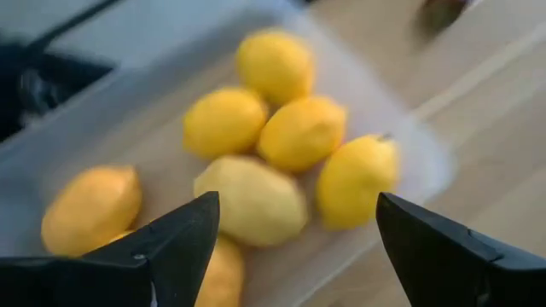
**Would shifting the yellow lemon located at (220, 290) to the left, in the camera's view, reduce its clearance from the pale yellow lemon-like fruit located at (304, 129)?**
No

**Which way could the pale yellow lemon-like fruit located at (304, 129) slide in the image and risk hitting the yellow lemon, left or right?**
Left

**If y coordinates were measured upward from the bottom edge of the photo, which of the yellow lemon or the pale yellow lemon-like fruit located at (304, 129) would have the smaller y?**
The yellow lemon

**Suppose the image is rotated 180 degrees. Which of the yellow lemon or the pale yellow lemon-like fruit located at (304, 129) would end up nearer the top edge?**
The yellow lemon

